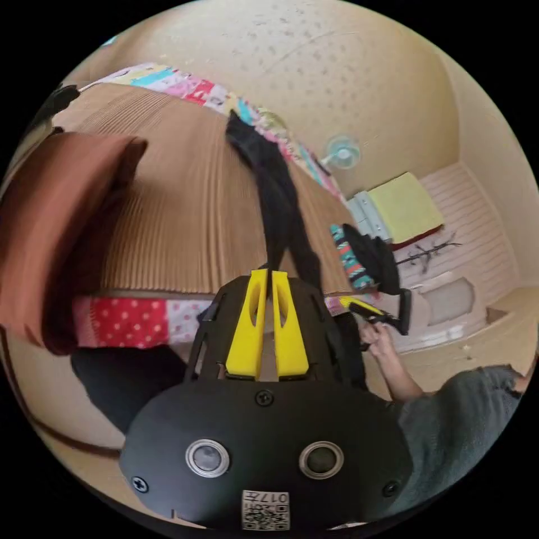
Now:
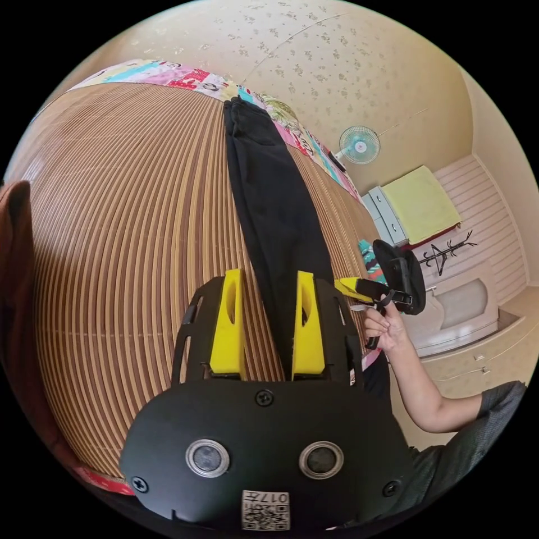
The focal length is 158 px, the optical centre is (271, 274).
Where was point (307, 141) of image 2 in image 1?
[294, 148]
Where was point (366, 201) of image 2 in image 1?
[352, 204]
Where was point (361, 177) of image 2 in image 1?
[345, 181]
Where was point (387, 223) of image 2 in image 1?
[372, 224]
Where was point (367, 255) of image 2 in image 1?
[337, 237]
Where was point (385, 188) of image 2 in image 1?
[371, 193]
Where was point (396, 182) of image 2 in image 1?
[380, 187]
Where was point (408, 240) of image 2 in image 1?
[391, 240]
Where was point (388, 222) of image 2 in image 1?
[372, 223]
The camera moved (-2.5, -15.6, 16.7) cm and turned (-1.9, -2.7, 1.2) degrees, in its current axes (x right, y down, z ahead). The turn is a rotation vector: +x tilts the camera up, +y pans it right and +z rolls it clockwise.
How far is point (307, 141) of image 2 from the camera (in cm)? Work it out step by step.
Match in image 1: (294, 148)
Lens distortion: too large to triangulate
Estimated depth ≈ 90.1 cm
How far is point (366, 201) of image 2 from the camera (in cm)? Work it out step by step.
Match in image 1: (352, 204)
Lens distortion: too large to triangulate
Estimated depth ≈ 206.8 cm
